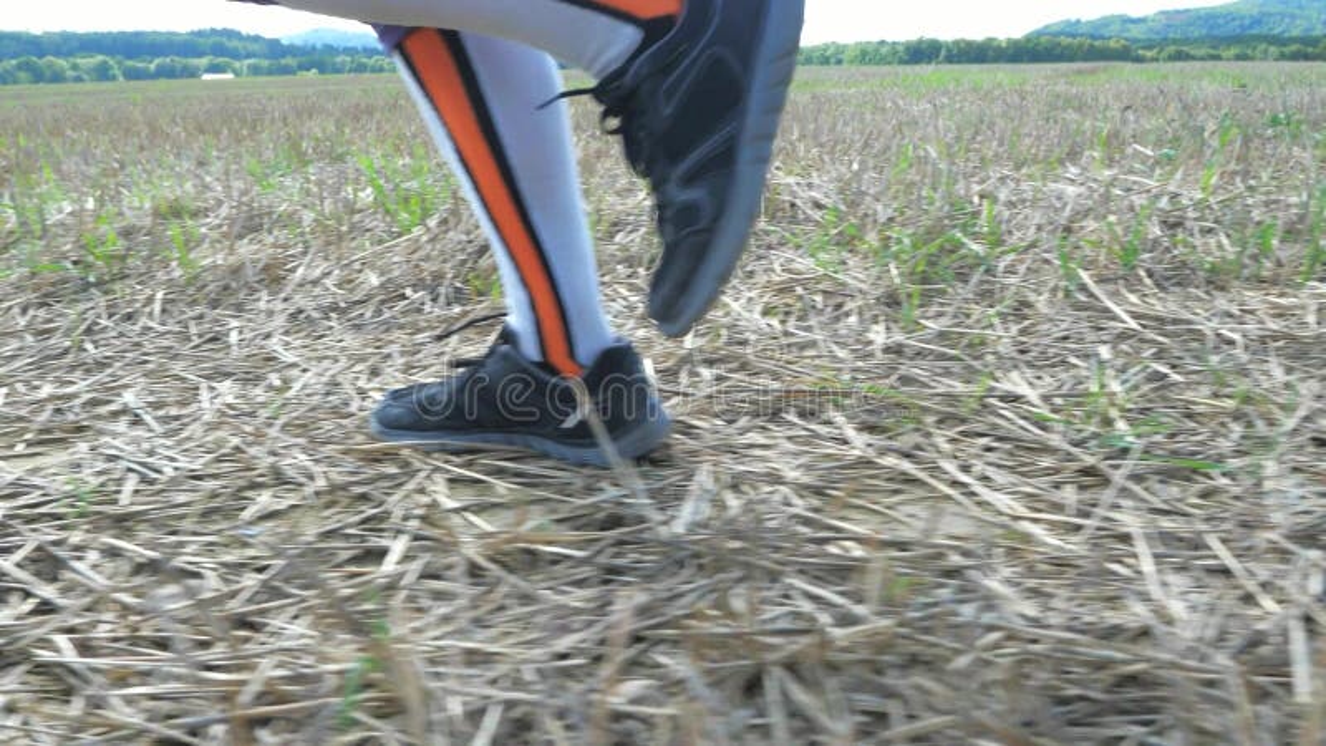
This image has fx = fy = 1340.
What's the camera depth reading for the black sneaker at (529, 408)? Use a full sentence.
The black sneaker at (529, 408) sits 1.28 meters from the camera.

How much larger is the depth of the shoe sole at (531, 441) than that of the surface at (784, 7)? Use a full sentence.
From the camera, the shoe sole at (531, 441) is more distant than the surface at (784, 7) by 0.24 meters.

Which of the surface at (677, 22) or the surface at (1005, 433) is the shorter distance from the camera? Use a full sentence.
Checking the surface at (677, 22) against the surface at (1005, 433), the one with less depth is the surface at (677, 22).

